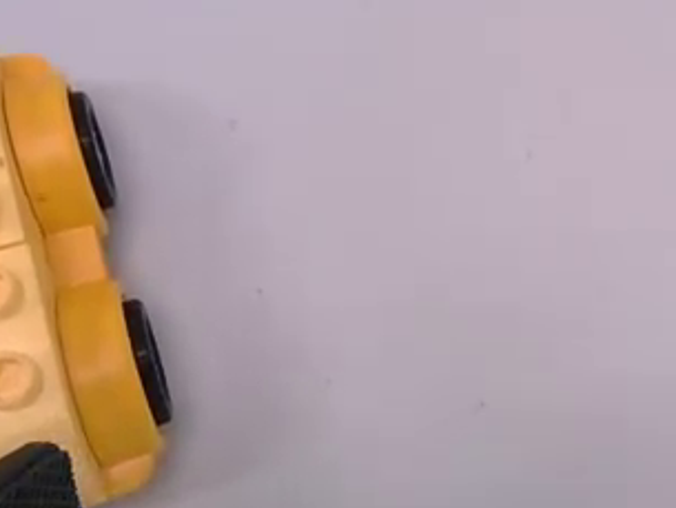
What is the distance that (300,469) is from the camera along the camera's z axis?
202mm

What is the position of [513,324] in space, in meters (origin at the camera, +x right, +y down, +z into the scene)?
(0.043, 0.018, 0.214)

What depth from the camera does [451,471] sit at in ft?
0.671

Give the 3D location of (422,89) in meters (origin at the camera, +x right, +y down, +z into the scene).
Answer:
(0.022, -0.043, 0.227)

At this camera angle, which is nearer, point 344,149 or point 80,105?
point 80,105

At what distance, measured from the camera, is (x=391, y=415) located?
206 millimetres

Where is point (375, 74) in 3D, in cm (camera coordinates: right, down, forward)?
(1.0, -4.7, 22.6)

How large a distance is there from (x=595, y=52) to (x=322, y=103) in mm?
79

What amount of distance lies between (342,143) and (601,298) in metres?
0.077

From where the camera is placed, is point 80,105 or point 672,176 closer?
point 80,105

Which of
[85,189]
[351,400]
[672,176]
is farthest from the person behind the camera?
[672,176]

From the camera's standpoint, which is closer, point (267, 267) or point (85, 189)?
point (85, 189)

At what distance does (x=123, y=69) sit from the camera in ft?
0.723

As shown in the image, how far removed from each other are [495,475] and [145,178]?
0.108 meters

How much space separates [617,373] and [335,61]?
0.353 feet

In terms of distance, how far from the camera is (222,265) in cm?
21.1

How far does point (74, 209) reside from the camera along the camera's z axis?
0.188 metres

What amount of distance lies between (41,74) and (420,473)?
0.394 ft

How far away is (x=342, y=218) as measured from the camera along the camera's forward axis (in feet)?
0.710

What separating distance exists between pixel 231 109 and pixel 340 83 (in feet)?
0.092

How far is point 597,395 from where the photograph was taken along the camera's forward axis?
0.212 metres

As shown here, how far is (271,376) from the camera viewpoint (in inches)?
8.12

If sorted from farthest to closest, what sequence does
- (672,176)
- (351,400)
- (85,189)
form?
(672,176)
(351,400)
(85,189)
